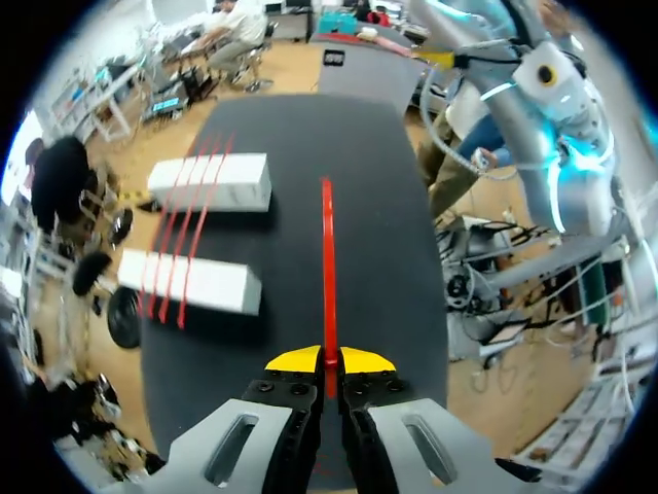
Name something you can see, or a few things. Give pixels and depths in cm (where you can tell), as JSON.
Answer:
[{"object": "black table mat", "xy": [387, 221], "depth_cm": 48.6}, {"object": "thin red plastic tape", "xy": [326, 268]}]

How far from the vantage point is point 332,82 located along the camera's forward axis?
1349 mm

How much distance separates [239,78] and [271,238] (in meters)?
2.349

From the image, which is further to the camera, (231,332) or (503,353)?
(503,353)

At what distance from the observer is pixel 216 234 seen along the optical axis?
1.386 ft

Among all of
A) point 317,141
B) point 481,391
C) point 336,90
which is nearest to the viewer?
point 317,141

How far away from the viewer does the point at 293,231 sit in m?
0.448

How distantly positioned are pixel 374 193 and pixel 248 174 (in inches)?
11.67

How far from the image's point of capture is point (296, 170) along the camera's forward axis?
504 millimetres

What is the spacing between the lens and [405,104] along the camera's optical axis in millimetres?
1498

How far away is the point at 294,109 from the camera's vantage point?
1.954ft

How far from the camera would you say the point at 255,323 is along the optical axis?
1.232 ft

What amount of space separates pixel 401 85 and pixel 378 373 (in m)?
1.962

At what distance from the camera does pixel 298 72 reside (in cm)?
204.0

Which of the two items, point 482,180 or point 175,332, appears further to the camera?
point 482,180

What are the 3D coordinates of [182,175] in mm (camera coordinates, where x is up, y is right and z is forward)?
(160, -306, 341)

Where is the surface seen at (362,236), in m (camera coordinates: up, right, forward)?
(0.039, 0.061, 0.465)

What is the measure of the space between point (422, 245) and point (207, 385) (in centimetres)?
55.4
